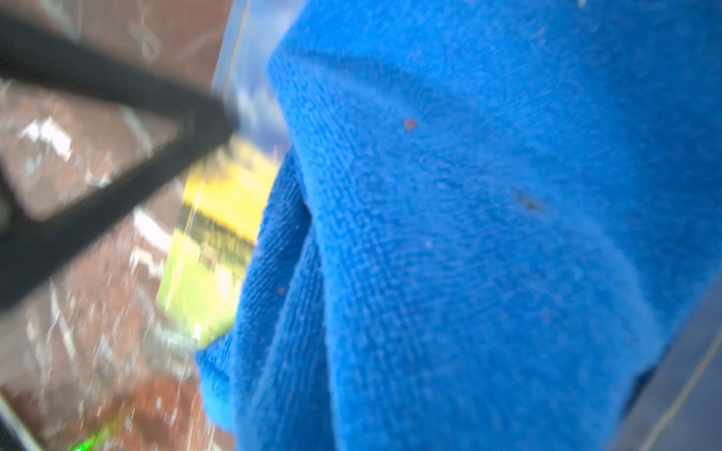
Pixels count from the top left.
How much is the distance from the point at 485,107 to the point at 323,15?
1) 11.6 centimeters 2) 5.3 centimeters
2)

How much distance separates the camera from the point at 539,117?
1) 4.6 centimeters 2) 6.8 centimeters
2)

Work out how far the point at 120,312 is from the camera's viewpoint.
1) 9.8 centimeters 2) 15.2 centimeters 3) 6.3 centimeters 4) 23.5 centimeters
2)

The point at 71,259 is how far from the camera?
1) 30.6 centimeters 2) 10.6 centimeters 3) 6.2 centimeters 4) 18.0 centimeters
3)

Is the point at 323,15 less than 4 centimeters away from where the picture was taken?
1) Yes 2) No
2)

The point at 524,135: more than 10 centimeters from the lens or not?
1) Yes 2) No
2)

